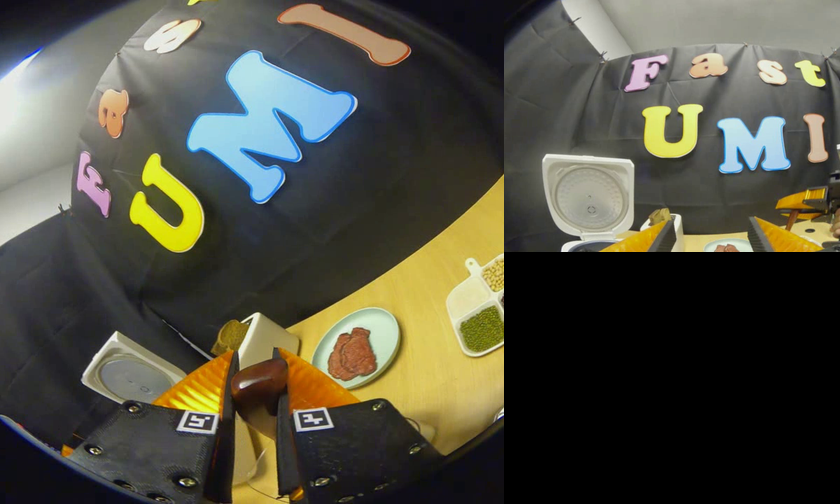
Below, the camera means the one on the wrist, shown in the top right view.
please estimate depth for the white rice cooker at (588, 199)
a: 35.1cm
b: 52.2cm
a: 35.1cm
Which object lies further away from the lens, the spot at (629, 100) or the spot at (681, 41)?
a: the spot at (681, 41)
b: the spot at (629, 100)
a: the spot at (681, 41)
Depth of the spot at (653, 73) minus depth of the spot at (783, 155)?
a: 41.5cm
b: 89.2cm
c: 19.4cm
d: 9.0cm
a: 41.5cm
